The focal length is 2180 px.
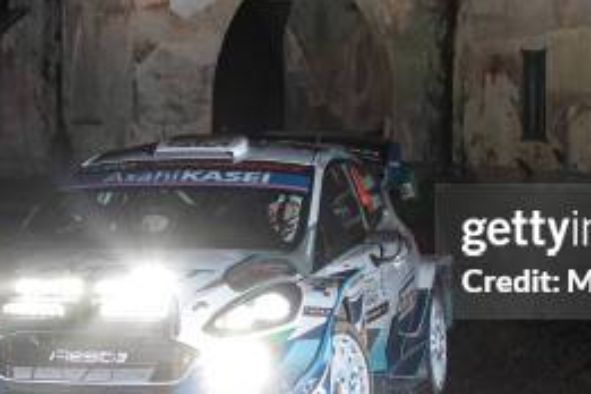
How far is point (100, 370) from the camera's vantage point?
407 inches

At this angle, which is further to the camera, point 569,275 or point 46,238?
point 569,275

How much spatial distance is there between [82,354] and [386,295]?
2037 mm

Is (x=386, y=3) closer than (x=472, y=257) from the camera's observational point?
No

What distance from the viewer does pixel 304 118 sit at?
43817mm

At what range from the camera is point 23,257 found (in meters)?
11.0

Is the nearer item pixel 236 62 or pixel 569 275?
pixel 569 275

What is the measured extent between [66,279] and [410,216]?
48.4 ft

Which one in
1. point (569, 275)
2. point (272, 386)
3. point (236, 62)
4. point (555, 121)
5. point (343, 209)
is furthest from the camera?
point (236, 62)

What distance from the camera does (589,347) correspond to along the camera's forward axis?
16.4m

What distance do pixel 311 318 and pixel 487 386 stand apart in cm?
380

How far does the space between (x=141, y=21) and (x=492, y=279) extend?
17241 mm

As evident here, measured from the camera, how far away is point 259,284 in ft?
34.5

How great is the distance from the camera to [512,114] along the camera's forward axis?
36.8 meters

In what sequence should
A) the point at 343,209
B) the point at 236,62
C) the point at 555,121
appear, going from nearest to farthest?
the point at 343,209
the point at 555,121
the point at 236,62

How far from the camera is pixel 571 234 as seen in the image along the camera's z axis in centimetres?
2315

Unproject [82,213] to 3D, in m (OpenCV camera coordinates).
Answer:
(-1.22, 0.10, 12.49)

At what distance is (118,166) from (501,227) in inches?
462

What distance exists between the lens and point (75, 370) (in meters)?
10.4

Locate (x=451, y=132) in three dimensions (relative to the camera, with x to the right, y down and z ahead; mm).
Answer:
(2789, -1151, 38845)

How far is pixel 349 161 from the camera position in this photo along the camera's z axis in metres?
12.8

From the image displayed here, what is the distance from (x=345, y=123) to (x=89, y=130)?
6.27 m

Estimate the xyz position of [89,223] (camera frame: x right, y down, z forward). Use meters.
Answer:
(-1.18, 0.15, 12.49)
